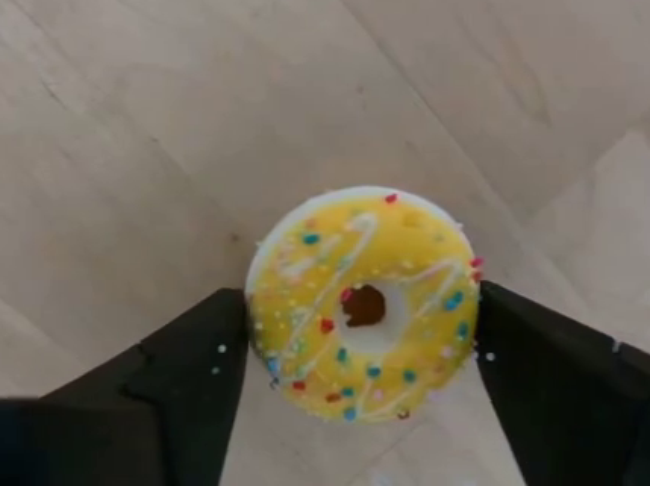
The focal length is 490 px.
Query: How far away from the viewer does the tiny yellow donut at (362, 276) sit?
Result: Depth: 9.0 cm.
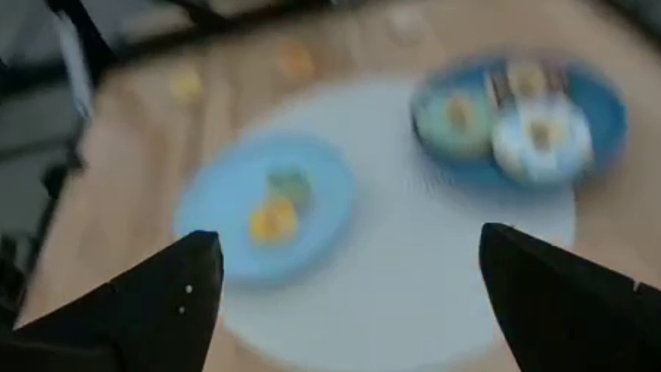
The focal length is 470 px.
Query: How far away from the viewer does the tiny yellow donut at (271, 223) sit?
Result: Depth: 44.9 cm.
